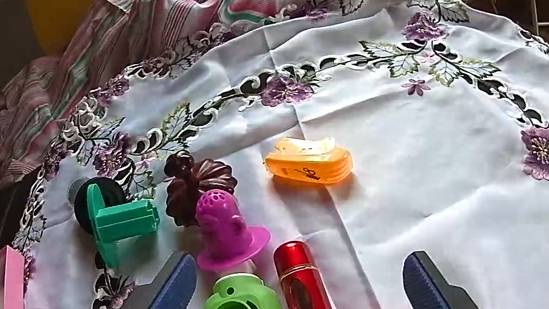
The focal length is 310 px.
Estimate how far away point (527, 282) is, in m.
0.16
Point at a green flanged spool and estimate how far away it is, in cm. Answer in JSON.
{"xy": [119, 221], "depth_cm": 22.9}
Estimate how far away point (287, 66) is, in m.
0.36
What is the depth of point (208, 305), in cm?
17.4
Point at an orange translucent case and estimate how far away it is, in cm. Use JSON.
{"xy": [311, 163], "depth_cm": 24.0}
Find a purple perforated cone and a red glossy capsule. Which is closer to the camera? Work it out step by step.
Purple perforated cone: at (230, 231), depth ~ 20.1 cm
Red glossy capsule: at (306, 292), depth ~ 17.7 cm
Depths: 17.7 < 20.1
Closer: red glossy capsule
